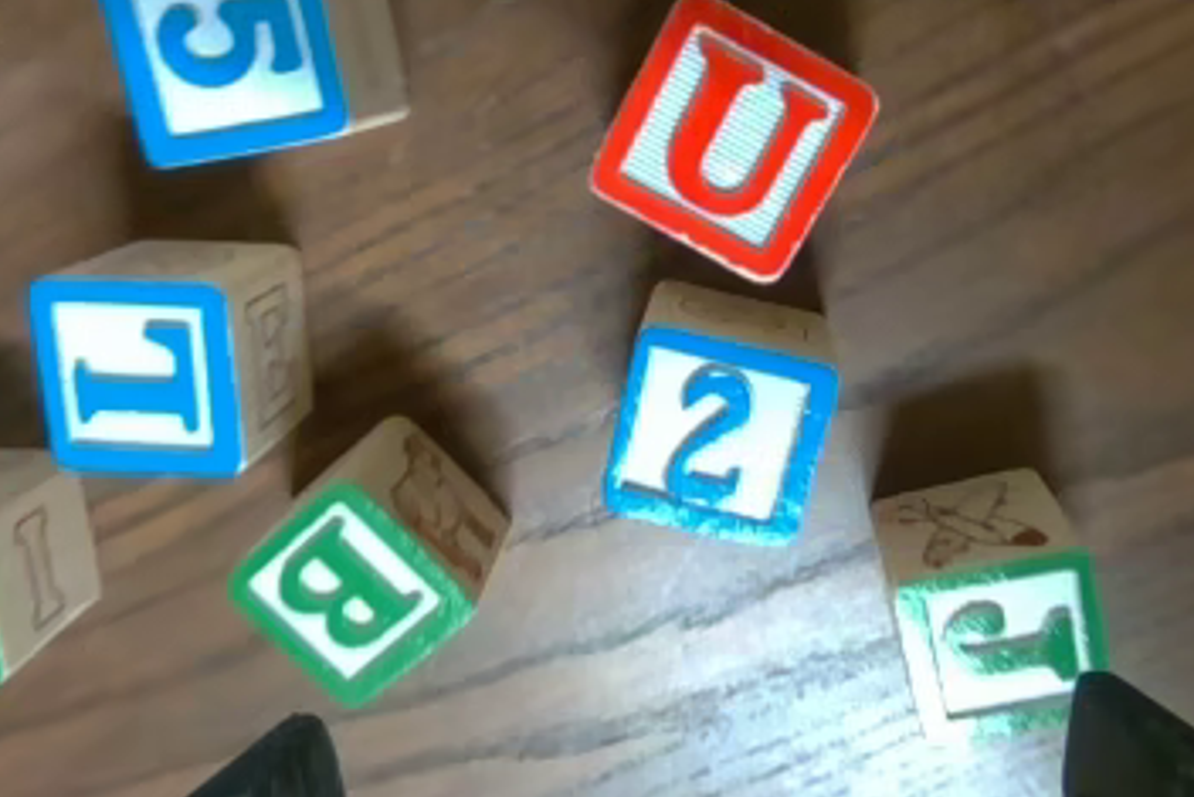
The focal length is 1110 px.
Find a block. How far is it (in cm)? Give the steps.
Location: (744, 120)
Edges: (675, 240), (788, 39)
Size in the image = sqrt((788 - 675)**2 + (240 - 39)**2) = 231 px
Actual size ~ 3.0 cm
Distance from the camera = focal length * actual size / size in the image = 1110 * 3.0 / 231 = 14.4 cm
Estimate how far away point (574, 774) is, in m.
0.22
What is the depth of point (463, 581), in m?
0.17
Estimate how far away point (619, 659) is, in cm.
20.8
